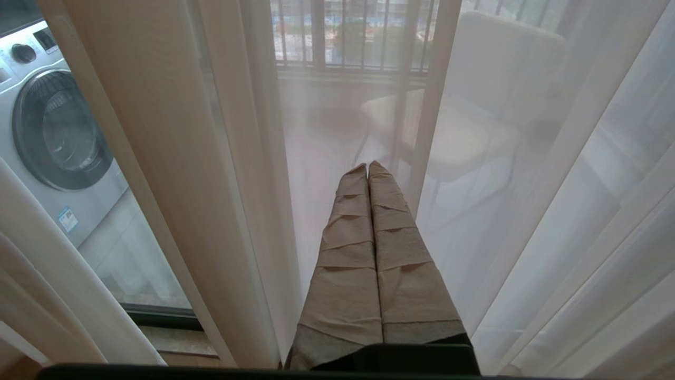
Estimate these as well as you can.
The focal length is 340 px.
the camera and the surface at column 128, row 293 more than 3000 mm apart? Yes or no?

No

